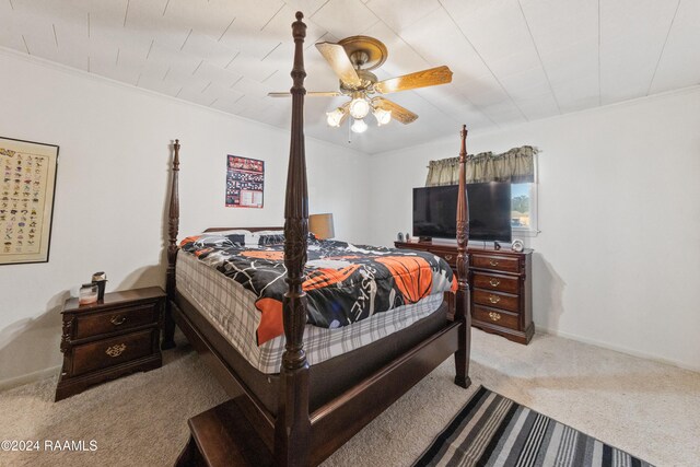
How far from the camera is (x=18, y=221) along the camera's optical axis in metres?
2.06

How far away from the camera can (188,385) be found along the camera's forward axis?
2.05 m

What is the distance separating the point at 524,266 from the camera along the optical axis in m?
2.88

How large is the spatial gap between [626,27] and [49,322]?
15.3 feet

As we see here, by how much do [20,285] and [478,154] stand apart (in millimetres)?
4767

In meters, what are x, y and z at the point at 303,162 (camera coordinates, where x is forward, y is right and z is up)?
(0.98, -0.17, 0.26)

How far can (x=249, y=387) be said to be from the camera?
1314mm

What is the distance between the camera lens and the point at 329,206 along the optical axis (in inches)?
171

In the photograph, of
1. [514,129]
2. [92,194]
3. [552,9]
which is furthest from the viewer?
[514,129]

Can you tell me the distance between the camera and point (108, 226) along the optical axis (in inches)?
96.7

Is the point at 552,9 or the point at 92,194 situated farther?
the point at 92,194

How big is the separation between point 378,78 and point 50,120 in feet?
8.91

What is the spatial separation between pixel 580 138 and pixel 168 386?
4.54 metres

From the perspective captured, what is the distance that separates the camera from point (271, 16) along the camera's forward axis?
1636mm

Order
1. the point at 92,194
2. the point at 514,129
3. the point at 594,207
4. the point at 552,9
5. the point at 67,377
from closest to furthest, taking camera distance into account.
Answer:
the point at 552,9 → the point at 67,377 → the point at 92,194 → the point at 594,207 → the point at 514,129

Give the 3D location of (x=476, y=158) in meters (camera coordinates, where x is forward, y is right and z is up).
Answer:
(3.61, 1.69, 1.01)

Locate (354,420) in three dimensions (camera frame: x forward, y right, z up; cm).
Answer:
(129, 2, -90)

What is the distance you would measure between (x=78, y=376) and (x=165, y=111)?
7.92 ft

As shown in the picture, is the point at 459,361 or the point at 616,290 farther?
the point at 616,290

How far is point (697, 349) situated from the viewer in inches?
92.9

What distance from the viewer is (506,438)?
5.23ft

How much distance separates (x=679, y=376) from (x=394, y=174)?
3.82 m

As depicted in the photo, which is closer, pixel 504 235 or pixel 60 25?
pixel 60 25
